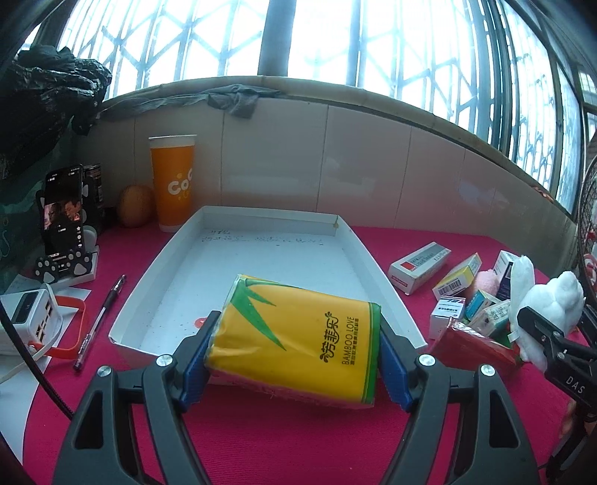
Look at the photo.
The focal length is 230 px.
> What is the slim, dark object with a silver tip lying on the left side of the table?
A pen
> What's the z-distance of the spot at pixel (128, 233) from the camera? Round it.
The depth of the spot at pixel (128, 233) is 34 centimetres.
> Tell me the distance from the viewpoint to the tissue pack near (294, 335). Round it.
From the lens, the tissue pack near (294, 335) is about 9 centimetres away.
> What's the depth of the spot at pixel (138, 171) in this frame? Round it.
The spot at pixel (138, 171) lies at roughly 37 centimetres from the camera.
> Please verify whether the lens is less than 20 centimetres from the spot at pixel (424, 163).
no
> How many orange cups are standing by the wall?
One
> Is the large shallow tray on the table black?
No, the tray is white.
